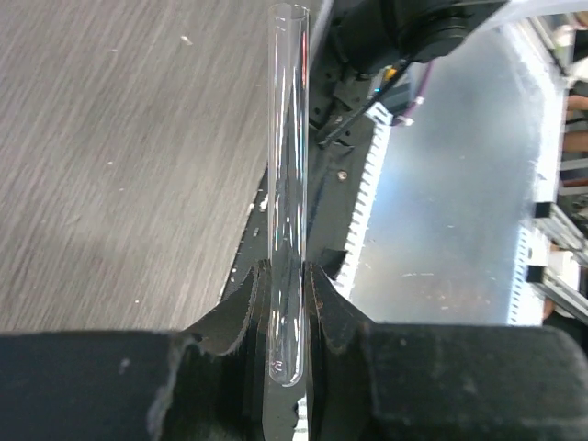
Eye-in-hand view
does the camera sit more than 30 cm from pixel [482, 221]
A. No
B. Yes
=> B. Yes
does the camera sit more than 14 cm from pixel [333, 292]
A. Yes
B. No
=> B. No
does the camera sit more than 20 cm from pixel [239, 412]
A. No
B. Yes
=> A. No
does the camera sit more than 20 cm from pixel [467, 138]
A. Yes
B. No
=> A. Yes
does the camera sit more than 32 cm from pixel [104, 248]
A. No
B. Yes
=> A. No
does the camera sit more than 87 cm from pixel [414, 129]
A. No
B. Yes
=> A. No
